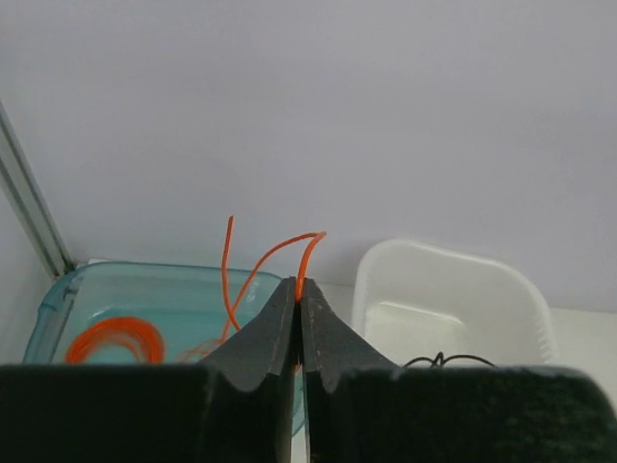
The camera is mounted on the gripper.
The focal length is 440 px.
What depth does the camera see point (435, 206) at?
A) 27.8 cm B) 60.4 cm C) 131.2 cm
B)
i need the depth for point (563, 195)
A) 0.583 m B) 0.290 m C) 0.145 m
A)
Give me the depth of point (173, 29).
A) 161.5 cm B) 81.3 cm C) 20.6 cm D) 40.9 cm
D)
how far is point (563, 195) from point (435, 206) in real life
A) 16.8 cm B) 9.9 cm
A)
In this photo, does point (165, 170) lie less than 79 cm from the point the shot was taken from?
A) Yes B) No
A)
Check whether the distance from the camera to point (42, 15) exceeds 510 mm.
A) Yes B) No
B)
